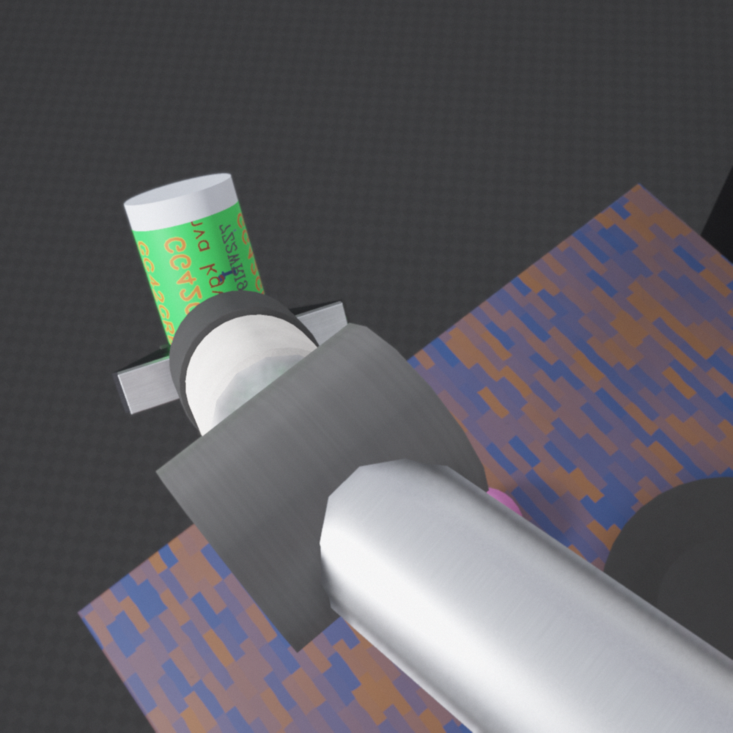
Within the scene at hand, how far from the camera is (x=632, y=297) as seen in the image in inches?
36.82

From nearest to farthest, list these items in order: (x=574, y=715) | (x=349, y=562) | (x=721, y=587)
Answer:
(x=574, y=715), (x=349, y=562), (x=721, y=587)

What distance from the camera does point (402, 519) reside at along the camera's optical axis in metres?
0.32

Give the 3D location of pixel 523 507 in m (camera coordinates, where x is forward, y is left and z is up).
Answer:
(0.858, -0.139, -0.125)

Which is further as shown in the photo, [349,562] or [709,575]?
[709,575]

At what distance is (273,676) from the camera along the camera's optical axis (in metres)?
0.81

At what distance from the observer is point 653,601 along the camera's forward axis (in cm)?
81.3

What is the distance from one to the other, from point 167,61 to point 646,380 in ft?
4.40

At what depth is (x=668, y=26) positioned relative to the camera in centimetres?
184.9

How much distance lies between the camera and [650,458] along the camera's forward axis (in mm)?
869

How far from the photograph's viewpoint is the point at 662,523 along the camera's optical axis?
2.723ft

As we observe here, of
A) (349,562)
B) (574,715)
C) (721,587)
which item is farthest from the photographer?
(721,587)

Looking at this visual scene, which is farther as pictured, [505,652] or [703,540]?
[703,540]

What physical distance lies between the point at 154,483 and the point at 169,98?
771 millimetres

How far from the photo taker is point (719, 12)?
185.4 centimetres

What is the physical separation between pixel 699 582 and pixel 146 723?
2.936 feet

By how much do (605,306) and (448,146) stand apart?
90.9 cm

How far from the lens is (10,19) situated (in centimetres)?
197.2

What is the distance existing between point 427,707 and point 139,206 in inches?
18.94

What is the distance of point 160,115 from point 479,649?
170.8 centimetres

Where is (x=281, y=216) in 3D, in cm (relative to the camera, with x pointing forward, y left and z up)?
(173.3, 15.3, 26.8)

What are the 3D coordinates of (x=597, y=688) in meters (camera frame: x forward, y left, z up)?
(0.270, -0.064, -0.090)

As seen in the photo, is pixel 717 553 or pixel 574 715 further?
pixel 717 553
